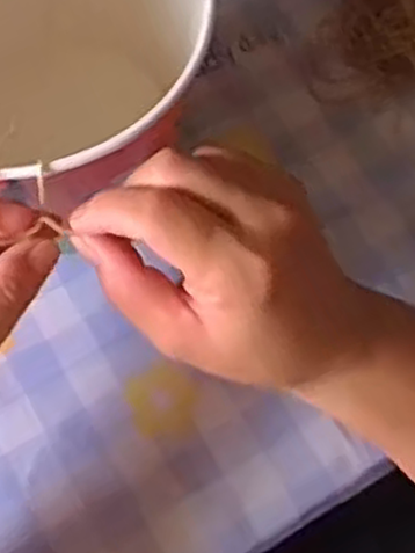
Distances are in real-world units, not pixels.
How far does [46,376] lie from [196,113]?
16.8 cm

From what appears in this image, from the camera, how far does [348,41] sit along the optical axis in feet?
1.615

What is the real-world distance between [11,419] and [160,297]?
0.140m

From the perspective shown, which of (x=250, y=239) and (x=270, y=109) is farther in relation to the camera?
(x=270, y=109)

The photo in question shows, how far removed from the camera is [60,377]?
1.429 ft

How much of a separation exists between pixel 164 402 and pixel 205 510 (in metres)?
0.054

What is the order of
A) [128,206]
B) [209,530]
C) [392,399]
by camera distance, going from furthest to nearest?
[209,530], [392,399], [128,206]

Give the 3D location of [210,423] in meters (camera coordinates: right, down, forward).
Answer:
(0.001, 0.072, 0.429)

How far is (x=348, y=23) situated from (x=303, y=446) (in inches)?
9.55

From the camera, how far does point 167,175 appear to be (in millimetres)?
311

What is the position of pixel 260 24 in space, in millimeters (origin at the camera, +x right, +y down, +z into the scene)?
(32, -151, 507)

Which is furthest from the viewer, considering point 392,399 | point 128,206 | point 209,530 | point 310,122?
point 310,122

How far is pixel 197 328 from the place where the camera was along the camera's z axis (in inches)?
12.83

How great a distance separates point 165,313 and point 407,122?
0.724ft

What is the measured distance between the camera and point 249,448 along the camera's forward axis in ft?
1.395

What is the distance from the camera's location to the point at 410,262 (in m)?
0.458

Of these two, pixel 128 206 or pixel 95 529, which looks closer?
pixel 128 206

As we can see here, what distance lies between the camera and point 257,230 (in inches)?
12.13

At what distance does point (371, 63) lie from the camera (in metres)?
0.485

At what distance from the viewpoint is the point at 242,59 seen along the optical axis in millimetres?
501

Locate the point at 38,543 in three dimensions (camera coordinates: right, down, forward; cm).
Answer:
(-7.9, 12.4, 41.1)

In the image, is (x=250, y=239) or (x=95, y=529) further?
(x=95, y=529)
